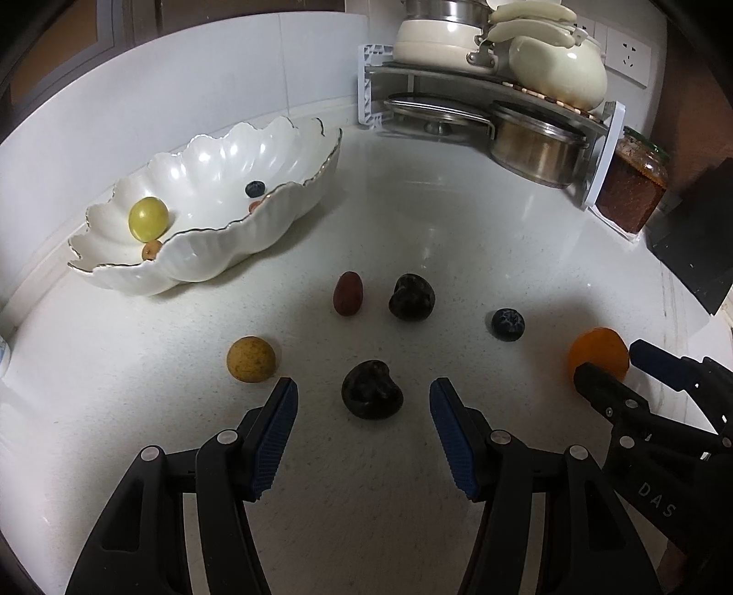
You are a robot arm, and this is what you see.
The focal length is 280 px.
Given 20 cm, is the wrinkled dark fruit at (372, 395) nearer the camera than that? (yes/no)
yes

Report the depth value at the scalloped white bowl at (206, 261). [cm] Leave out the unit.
15.3

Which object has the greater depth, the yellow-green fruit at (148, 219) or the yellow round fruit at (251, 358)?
yellow-green fruit

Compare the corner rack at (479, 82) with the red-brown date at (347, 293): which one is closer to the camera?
red-brown date

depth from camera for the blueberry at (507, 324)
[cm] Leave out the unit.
15.5

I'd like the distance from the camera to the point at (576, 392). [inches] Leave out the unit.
5.3

